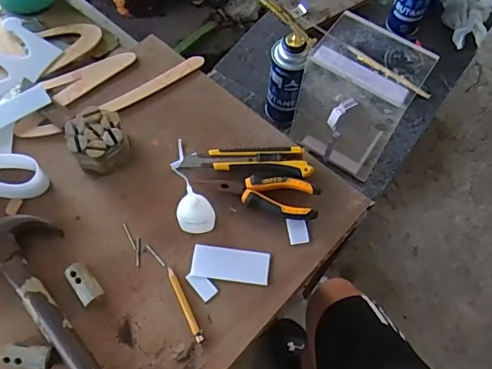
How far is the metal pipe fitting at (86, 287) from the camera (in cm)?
53.3
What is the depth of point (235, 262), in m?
0.556
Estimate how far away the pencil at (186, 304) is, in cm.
53.2
